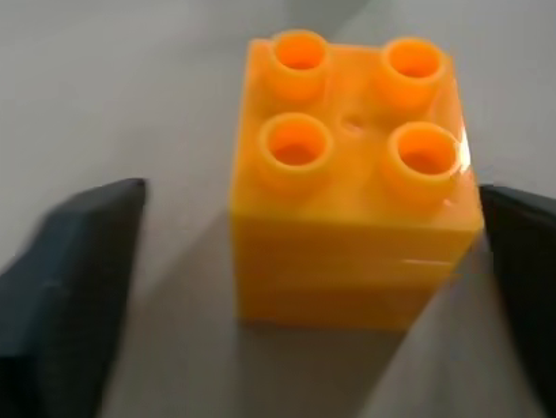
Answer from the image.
Prompt: depth from camera for pixel (x=468, y=207)
[cm] Roughly is fine.
Response: The camera is 7 centimeters from pixel (x=468, y=207).

Prompt: How far do you reckon pixel (x=453, y=248) is from pixel (x=181, y=399) in cm? Roughly is fine.
Response: I get 5 centimeters.

Prompt: how far away is pixel (x=181, y=399) from the camera in this shot
[cm] Roughly is fine.
Response: 9 centimeters from the camera.

Prompt: How much distance lies between pixel (x=98, y=400) and pixel (x=468, y=207), point to point in cm? Roughly is fine.
Response: About 6 centimeters, straight-line.

Prompt: Estimate the camera's range to pixel (x=453, y=248). [cm] Roughly is fine.
Response: Maybe 7 centimeters.

Prompt: Work out how far pixel (x=98, y=400) is from the camera's viewpoint. [cm] Roughly is fine.
Response: Somewhere near 8 centimeters.

